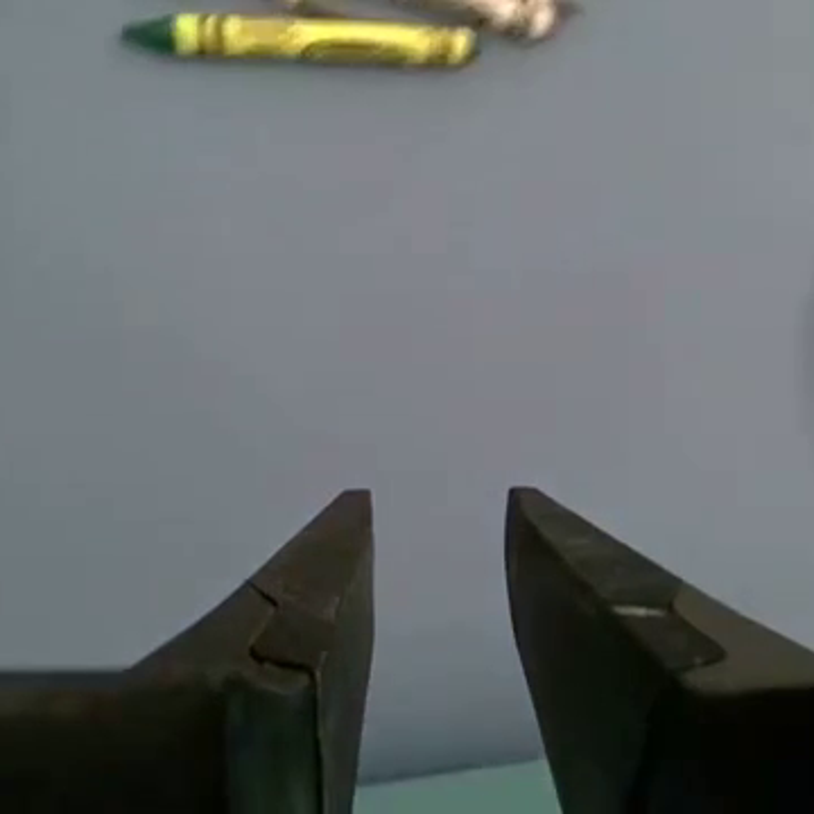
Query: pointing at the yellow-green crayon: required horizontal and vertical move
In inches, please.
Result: left: 2.2; up: 3.0
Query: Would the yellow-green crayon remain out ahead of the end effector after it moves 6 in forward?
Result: No
